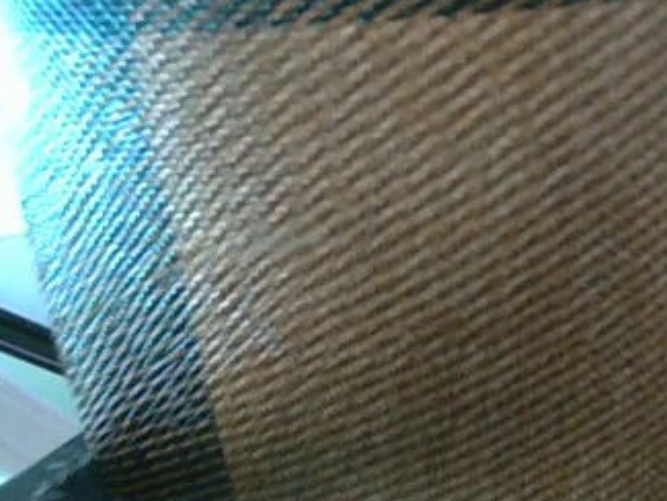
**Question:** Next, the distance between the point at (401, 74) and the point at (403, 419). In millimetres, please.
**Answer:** The distance from the point at (401, 74) to the point at (403, 419) is 28 mm.

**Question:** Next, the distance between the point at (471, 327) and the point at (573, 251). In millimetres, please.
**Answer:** The distance from the point at (471, 327) to the point at (573, 251) is 10 mm.

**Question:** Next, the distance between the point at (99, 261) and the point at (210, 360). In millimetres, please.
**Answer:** The distance from the point at (99, 261) to the point at (210, 360) is 12 mm.

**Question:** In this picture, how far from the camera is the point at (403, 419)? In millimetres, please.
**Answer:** From where the picture was taken, the point at (403, 419) is about 66 mm away.

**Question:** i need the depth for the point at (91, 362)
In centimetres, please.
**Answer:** In camera coordinates, the point at (91, 362) has a depth of 7.1 cm.

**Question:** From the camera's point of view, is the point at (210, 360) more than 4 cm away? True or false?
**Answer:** True

